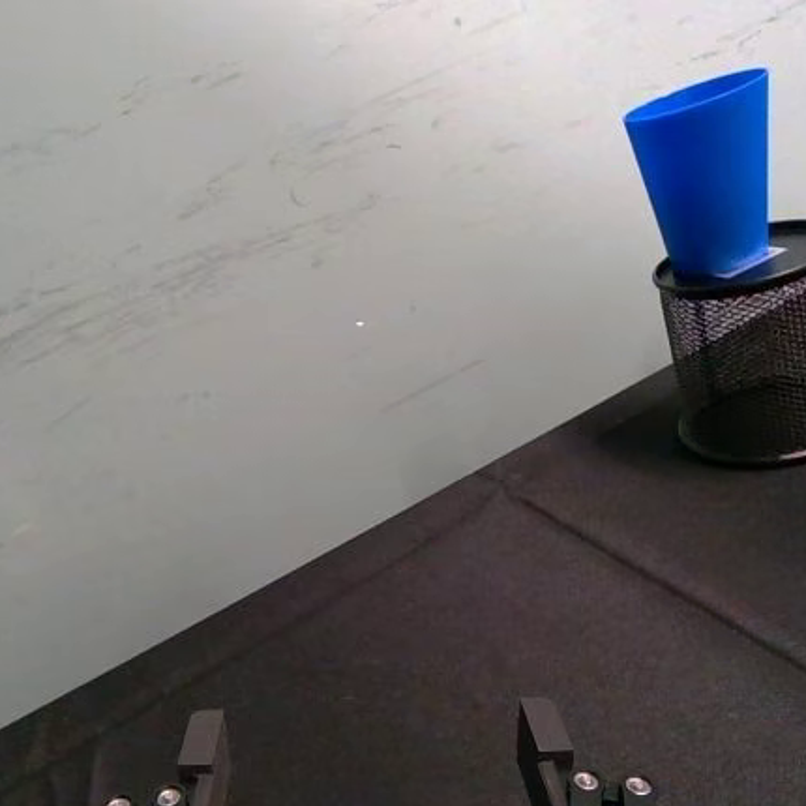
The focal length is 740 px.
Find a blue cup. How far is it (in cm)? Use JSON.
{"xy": [701, 149], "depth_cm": 33.3}
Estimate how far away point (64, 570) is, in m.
0.680
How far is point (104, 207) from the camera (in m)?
0.597
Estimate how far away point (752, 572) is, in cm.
31.0
